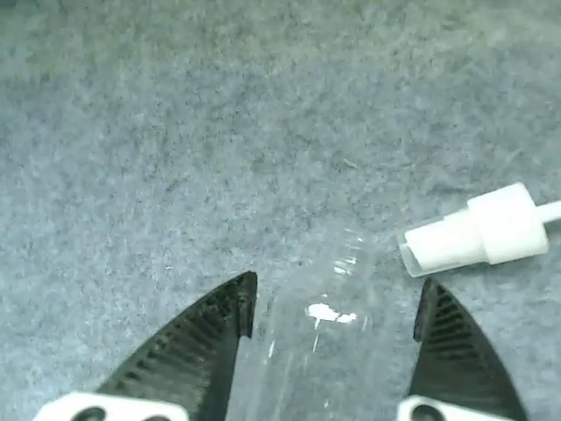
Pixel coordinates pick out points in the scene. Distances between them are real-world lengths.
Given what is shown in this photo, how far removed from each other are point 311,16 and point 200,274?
4.66 inches

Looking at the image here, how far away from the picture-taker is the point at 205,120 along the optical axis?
0.179 metres

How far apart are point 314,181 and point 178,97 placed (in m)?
0.079

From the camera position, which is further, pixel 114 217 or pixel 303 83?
pixel 114 217

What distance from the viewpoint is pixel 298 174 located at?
0.524ft

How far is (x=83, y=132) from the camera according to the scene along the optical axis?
209mm

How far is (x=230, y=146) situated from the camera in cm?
17.3

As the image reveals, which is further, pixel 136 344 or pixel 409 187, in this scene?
pixel 136 344

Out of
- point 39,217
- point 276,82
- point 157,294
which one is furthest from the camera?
point 39,217

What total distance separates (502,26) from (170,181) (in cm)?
14.6

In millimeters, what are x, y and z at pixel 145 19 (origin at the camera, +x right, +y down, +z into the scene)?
(-71, -94, 195)

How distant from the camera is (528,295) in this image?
0.127m

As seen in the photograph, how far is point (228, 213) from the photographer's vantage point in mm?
172

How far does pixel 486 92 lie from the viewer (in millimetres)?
134

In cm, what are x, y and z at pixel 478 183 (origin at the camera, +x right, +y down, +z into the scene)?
(6.3, -0.9, 13.4)

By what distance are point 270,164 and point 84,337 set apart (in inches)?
5.28

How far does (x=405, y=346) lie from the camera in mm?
141
